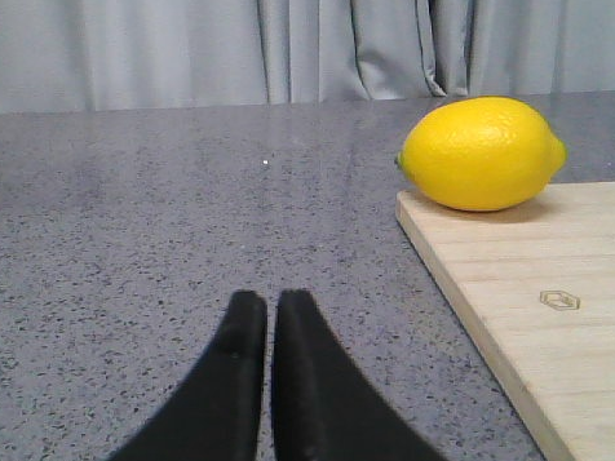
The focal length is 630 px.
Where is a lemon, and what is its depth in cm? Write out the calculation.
Pixel: (482, 154)
Edge pixels: (434, 201), (529, 106)
Span in pixels = √((529 - 434)² + (201 - 106)²) = 134 px
Actual span ≈ 7.4 cm
Depth = focal length × actual span / span in pixels = 630 × 7.4 / 134 = 34.8 cm
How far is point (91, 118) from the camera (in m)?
0.673
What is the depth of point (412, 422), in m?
0.240
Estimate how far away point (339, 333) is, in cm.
29.5
